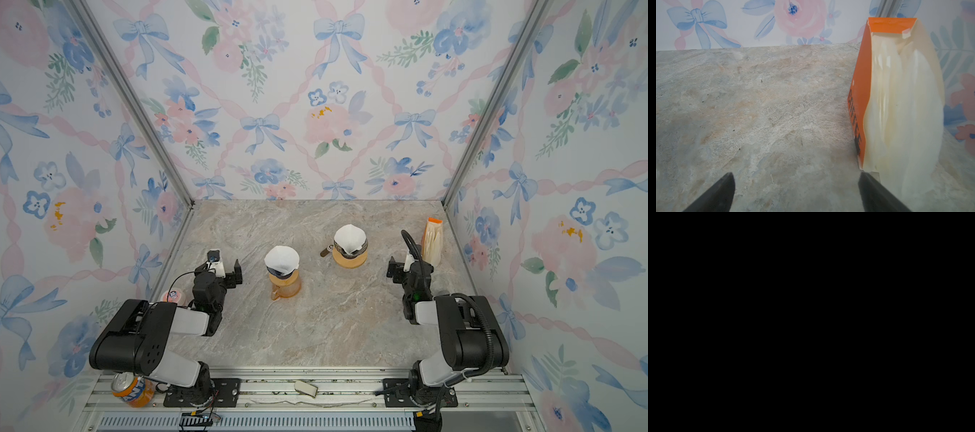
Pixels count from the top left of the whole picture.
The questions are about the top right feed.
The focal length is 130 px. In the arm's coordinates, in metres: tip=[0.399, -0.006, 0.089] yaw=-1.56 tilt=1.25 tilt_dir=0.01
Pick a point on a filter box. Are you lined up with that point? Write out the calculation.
Filter box: pixel (899, 101)
Where the gripper would land, going straight down: (795, 203)
Offset right in the picture ≈ 0.095 m
Offset up in the picture ≈ 0.054 m
Picture right, in the arm's axes = (cos(yaw), sin(yaw)) = (cos(-1.56), sin(-1.56)) = (0.011, -1.000)
Picture up, in the arm's axes = (-sin(yaw), cos(yaw)) = (1.000, 0.011)
Move = offset right × picture right + offset up × picture up = 0.095 × (0.011, -1.000) + 0.054 × (1.000, 0.011) = (0.055, -0.094) m
Goal = tip + move = (0.399, -0.006) + (0.055, -0.094) = (0.454, -0.100) m
Distance to move = √(0.055² + (-0.094)²) = 0.109 m
Lined up (within 0.02 m)? 0.109 ≥ 0.02, so no
